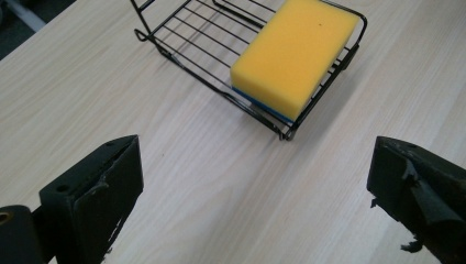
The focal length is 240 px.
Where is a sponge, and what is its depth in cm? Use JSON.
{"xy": [293, 52], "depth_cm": 20.7}
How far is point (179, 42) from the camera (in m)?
0.313
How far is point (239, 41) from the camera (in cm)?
30.5
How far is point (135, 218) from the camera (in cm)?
23.1
